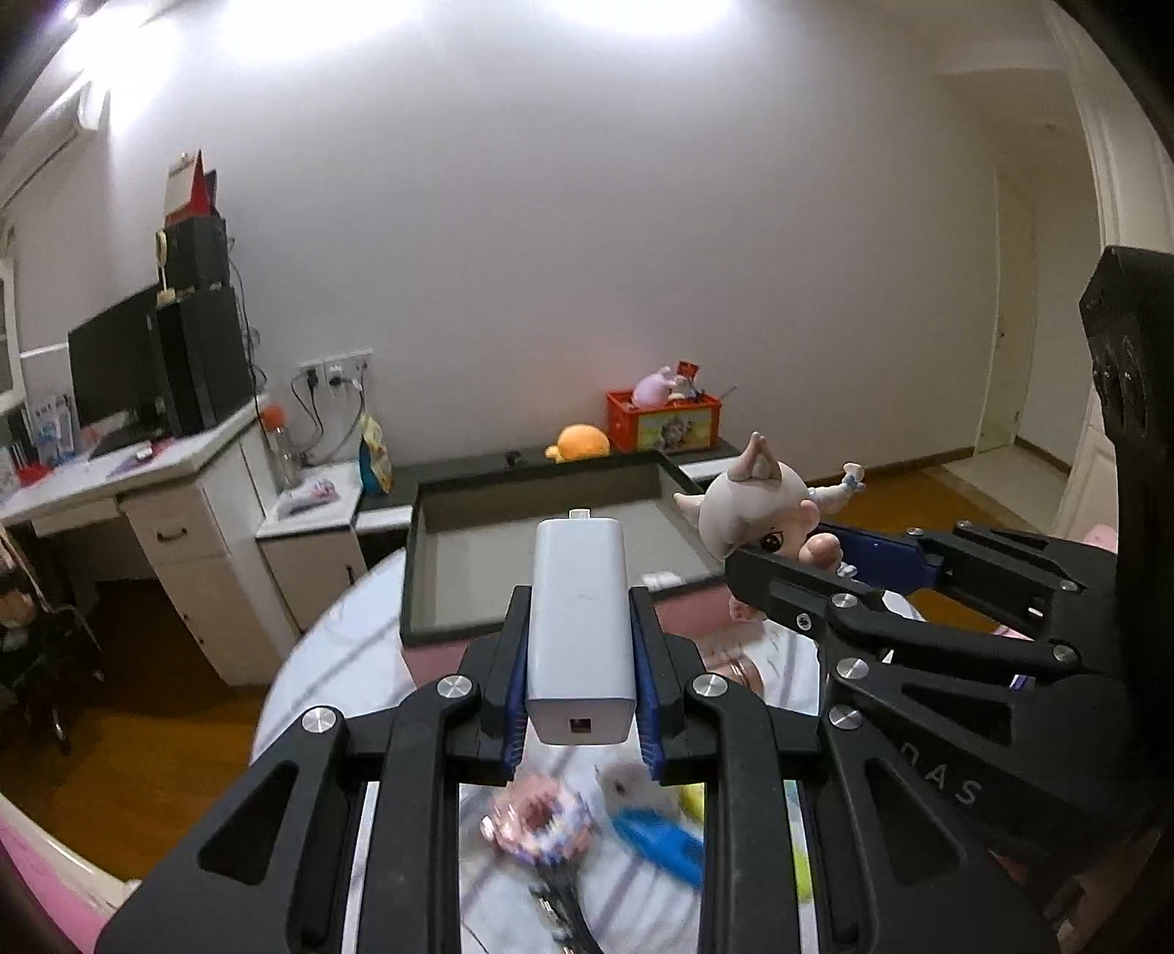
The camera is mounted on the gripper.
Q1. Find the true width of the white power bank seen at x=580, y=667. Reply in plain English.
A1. The white power bank seen at x=580, y=667 measures 2.1 cm across.

